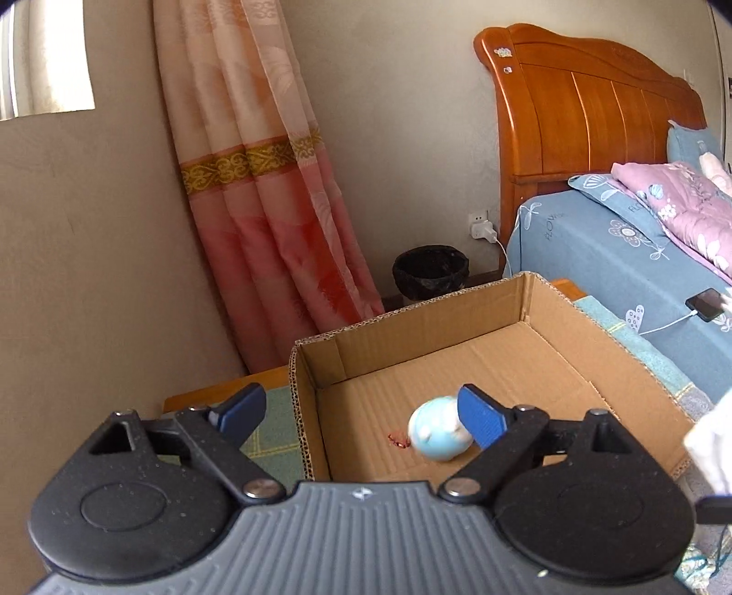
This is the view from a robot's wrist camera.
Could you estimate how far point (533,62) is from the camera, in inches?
32.3 in
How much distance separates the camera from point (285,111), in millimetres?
579 mm
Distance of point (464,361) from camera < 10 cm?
no
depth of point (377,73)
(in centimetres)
87.7 cm
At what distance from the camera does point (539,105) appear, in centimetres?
86.4 cm
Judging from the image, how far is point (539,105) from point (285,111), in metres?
0.833 m
